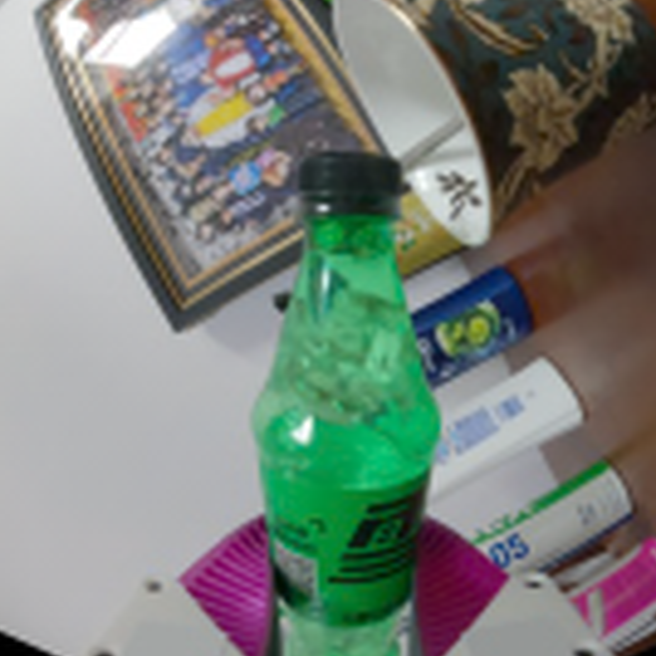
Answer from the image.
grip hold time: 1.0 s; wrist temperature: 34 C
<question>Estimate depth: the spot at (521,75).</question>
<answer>In camera coordinates, the spot at (521,75) has a depth of 8.1cm.</answer>
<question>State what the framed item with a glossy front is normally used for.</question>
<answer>It is normally used to display a picture.</answer>
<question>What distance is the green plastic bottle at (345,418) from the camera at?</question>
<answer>The depth of the green plastic bottle at (345,418) is 9.2cm.</answer>
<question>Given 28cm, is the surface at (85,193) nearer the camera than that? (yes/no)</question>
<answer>No.</answer>
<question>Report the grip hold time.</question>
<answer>The grip hold time is 1.0 s.</answer>
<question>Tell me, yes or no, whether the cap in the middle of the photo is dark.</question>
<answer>Yes, the cap is dark.</answer>
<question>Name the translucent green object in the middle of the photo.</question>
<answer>It is a plastic bottle.</answer>
